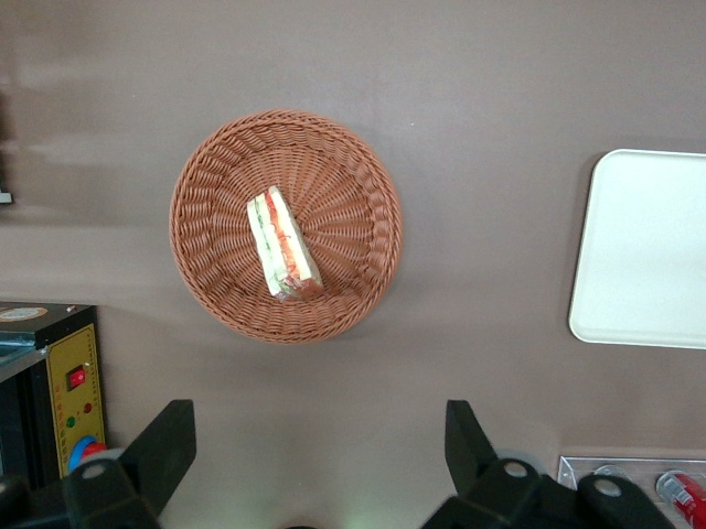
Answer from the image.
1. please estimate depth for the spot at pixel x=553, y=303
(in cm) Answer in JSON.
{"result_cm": 60.3}
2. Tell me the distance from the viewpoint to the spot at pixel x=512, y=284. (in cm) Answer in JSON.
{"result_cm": 59.9}
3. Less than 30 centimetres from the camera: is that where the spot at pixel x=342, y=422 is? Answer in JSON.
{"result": false}
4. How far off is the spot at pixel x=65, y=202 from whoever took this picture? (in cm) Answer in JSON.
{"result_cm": 59.2}
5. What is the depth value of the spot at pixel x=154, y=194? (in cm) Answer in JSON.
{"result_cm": 58.7}
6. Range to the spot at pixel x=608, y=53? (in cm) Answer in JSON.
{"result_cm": 53.7}
